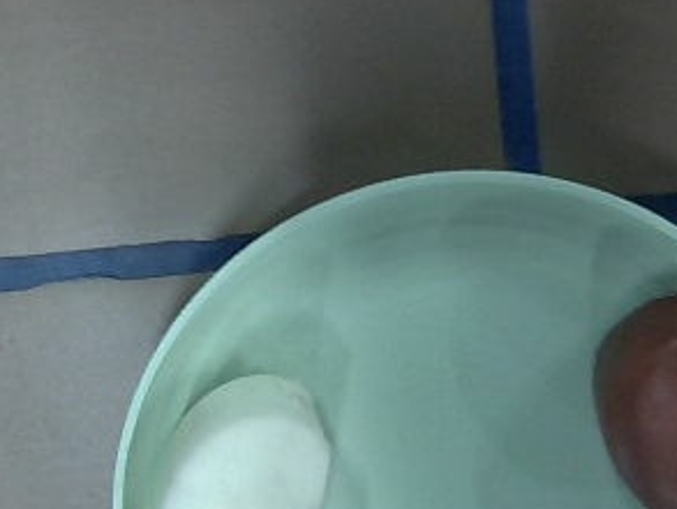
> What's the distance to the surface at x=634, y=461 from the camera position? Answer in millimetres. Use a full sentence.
The range from the camera to the surface at x=634, y=461 is 285mm.
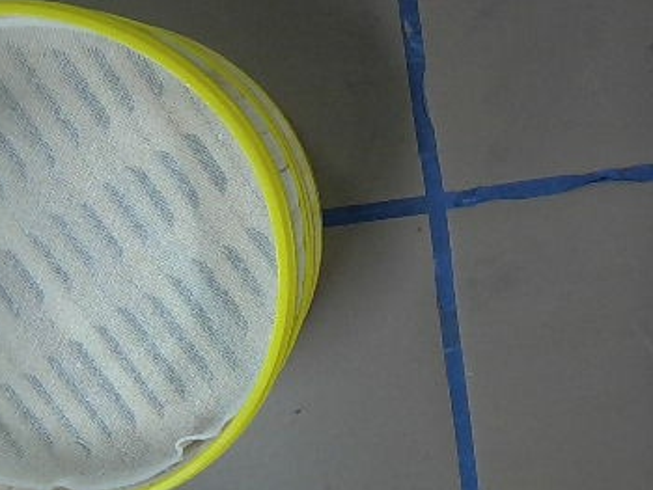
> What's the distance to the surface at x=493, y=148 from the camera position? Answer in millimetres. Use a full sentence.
The range from the camera to the surface at x=493, y=148 is 463mm.
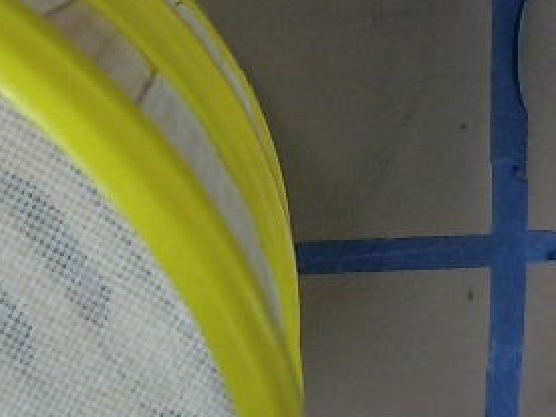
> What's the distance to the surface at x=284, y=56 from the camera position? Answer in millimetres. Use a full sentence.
The range from the camera to the surface at x=284, y=56 is 250mm.
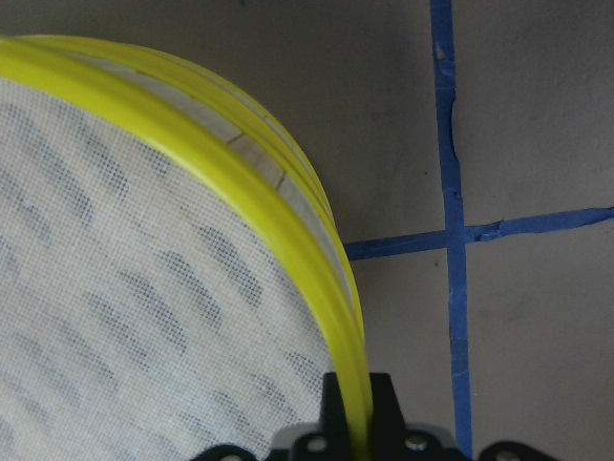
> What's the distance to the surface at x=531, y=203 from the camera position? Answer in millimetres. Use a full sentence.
The range from the camera to the surface at x=531, y=203 is 251mm.
